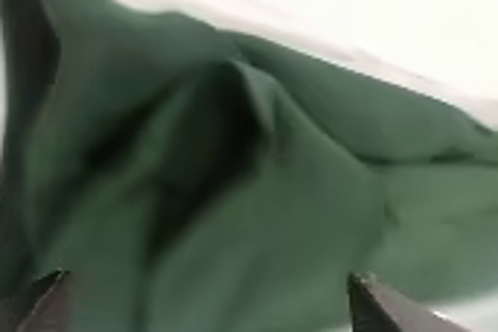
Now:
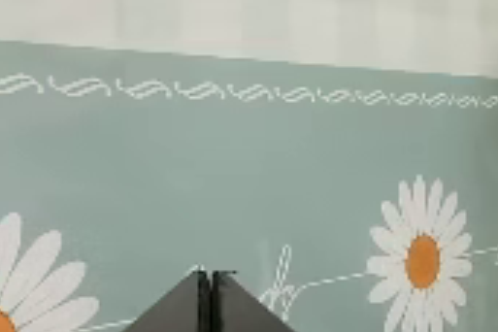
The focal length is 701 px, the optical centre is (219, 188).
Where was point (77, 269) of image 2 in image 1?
out of view
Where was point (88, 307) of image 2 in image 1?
out of view
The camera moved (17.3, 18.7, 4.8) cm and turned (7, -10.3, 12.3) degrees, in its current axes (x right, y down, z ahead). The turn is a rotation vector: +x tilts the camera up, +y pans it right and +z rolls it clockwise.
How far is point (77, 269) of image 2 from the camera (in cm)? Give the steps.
In image 1: out of view, so can't triangulate
Estimated depth ≈ 32.0 cm
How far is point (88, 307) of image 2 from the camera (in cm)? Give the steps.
In image 1: out of view, so can't triangulate
Estimated depth ≈ 32.4 cm
